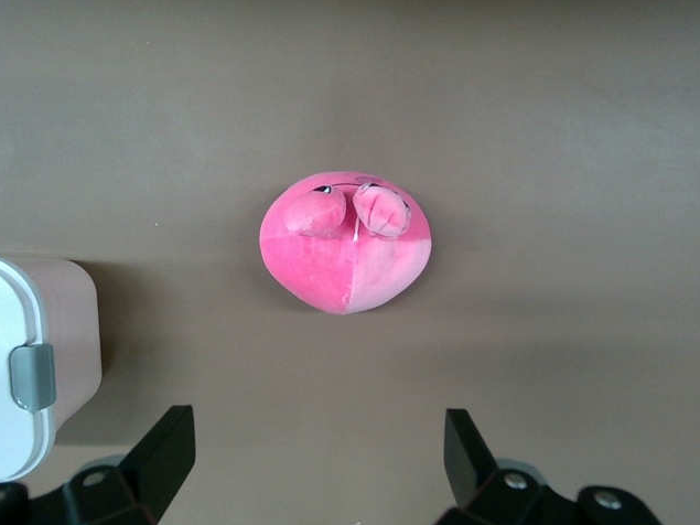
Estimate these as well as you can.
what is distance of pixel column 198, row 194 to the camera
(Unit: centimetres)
Pixel column 198, row 194 sits about 54.0 centimetres away.
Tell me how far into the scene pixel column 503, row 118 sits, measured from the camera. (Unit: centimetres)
I'd estimate 52.2 centimetres.
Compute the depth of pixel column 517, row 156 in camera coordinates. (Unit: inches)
20.8 inches from the camera.
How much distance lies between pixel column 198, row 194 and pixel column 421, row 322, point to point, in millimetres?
They're about 329 millimetres apart.
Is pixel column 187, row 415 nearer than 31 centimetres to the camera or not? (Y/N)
Y
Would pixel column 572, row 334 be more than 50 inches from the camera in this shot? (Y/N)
N
